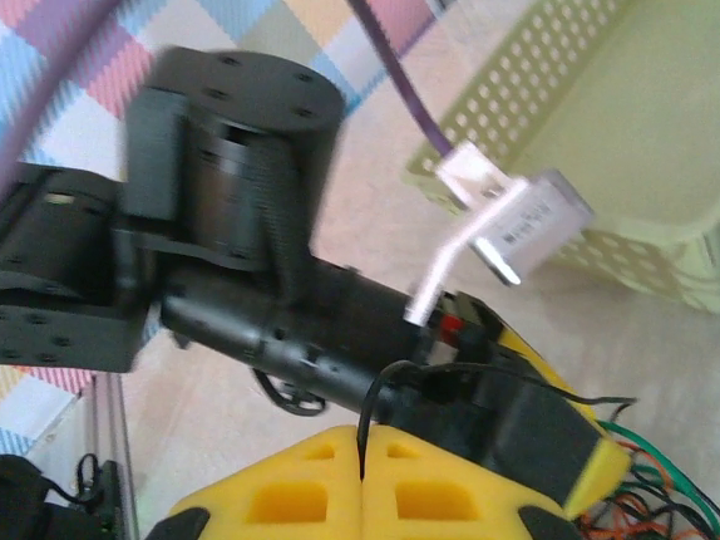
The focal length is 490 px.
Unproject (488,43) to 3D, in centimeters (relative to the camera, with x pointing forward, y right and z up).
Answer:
(56.0, 14.7, 25.8)

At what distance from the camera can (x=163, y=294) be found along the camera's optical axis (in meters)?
0.195

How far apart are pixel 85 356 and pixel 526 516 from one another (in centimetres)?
17.6

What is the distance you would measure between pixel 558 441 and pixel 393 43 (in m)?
0.699

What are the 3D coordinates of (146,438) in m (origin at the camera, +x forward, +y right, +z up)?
(0.521, -0.228, -0.180)

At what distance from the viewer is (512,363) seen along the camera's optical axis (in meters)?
0.182

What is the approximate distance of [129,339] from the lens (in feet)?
0.603

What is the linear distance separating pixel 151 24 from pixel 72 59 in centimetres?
56.1

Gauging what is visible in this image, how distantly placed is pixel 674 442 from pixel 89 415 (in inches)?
25.97

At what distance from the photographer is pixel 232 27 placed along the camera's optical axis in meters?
0.630

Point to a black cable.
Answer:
(361,437)

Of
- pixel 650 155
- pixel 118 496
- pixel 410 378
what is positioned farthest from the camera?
pixel 118 496

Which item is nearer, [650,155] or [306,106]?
[306,106]

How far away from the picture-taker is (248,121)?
0.143 m

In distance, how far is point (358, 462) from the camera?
76 millimetres

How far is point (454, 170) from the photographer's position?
0.217 meters

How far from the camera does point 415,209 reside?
0.465 meters

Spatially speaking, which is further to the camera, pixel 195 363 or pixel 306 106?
pixel 195 363
